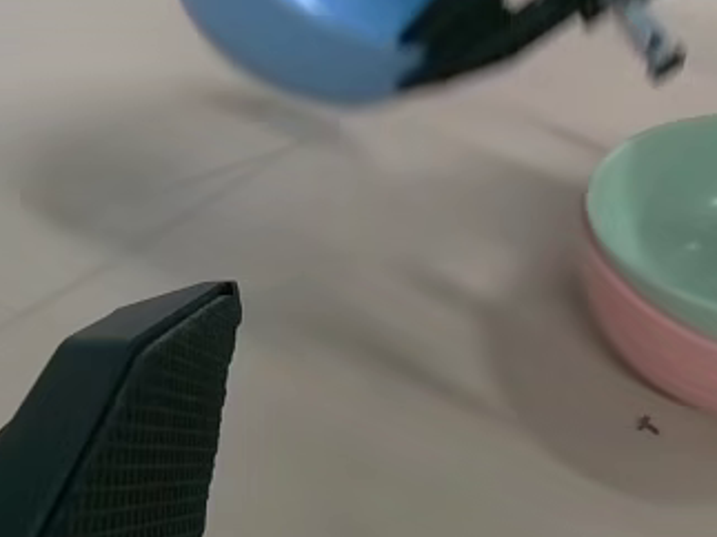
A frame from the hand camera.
Q: Could you figure out which of the surface at (429, 447) and the surface at (671, 160) is farther away?
A: surface at (671, 160)
Q: Could you figure out which of the surface at (12, 356) and the surface at (192, 214) is farther away?
A: surface at (192, 214)
Q: Could you figure out which of the surface at (544, 349) and the surface at (140, 220) is farther away?
A: surface at (140, 220)
Q: For this image, determine the depth of the surface at (460, 453). Use inches. Just the number.
A: 10.9
